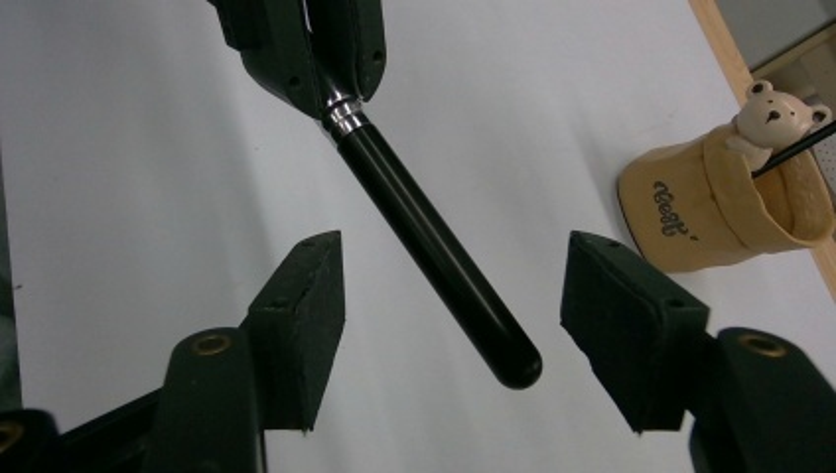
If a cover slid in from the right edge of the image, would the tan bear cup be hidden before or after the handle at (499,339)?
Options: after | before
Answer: before
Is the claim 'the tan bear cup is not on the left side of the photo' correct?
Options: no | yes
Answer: yes
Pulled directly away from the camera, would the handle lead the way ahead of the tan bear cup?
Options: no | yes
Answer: no
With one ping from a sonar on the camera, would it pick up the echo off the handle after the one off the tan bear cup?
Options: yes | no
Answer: no
